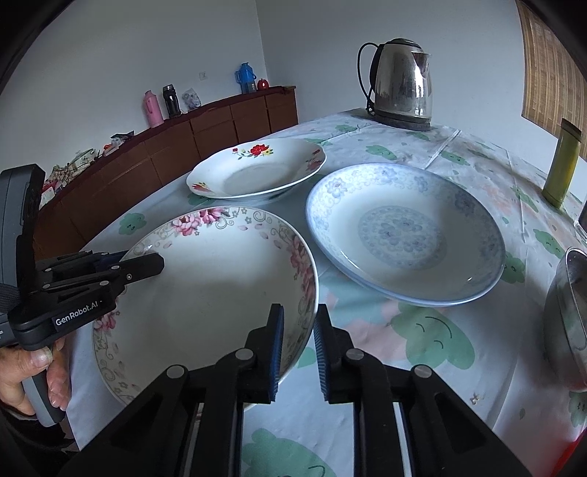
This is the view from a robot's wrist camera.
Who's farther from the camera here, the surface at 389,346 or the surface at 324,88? The surface at 324,88 is more distant.
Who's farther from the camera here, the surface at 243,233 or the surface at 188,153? The surface at 188,153 is more distant.
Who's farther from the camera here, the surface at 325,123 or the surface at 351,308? The surface at 325,123 is more distant.
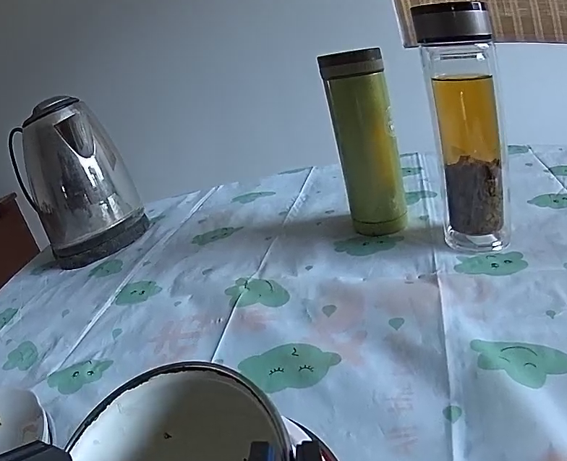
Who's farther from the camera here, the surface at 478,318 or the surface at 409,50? The surface at 409,50 is more distant.
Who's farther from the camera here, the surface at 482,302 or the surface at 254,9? The surface at 254,9 is more distant.
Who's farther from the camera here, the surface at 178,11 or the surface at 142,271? The surface at 178,11 is more distant.
